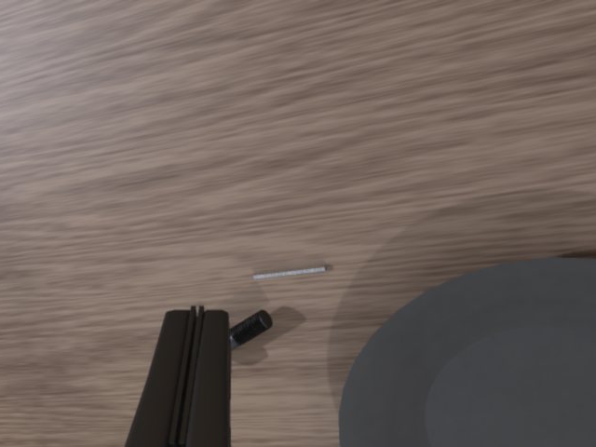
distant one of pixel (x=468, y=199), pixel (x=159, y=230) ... pixel (x=159, y=230)
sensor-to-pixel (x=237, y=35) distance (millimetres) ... 226
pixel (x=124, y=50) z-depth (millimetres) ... 238
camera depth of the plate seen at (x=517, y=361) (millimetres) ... 245
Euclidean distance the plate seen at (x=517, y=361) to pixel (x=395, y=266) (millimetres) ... 67
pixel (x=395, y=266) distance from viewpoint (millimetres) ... 246
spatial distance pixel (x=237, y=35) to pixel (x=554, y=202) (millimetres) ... 146
